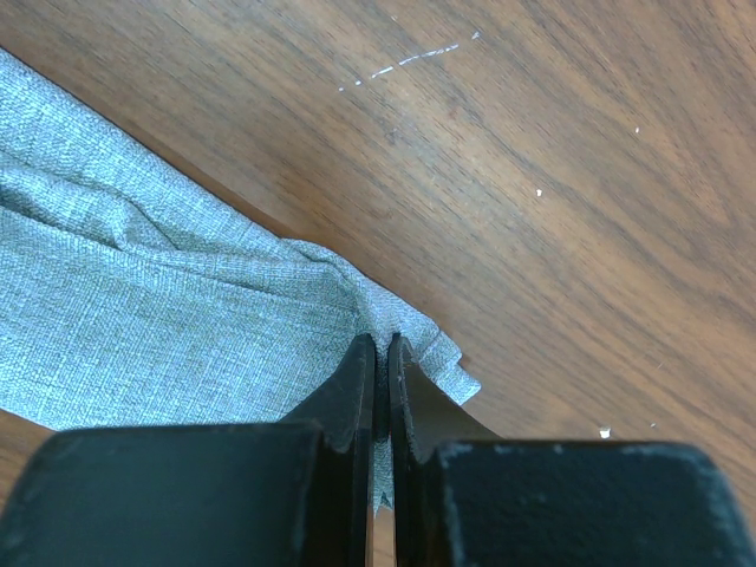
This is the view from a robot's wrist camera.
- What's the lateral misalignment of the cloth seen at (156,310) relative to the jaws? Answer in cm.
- Left: 6.5 centimeters
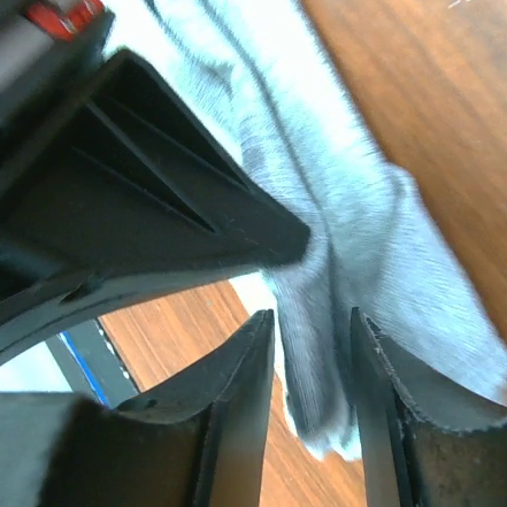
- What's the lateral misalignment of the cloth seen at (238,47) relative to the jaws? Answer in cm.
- Left: 2.8 centimeters
